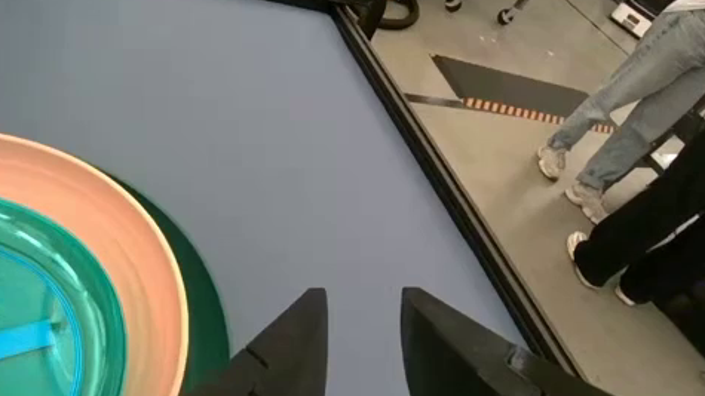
**Question:** 60 centimetres — is point (532, 343) closer than that to the camera? (Y/N)
**Answer:** Y

**Question:** Taking 400 centimetres as the threshold, is point (693, 249) beyond it from the camera? (Y/N)
**Answer:** N

**Question:** Straight-line distance, point (532, 343) to point (172, 325)? Say it as you would aloud.
**Answer:** Thirty centimetres

**Question:** Distance between point (97, 150) and point (693, 249) please
Say it as you would aloud.
**Answer:** Two hundred eleven centimetres

**Question:** Now determine: point (302, 71) or point (468, 278), which is farther from the camera?
**Answer:** Point (302, 71)

**Question:** Seen from the camera, which is farther off, point (172, 325) or point (619, 175)?
**Answer:** Point (619, 175)

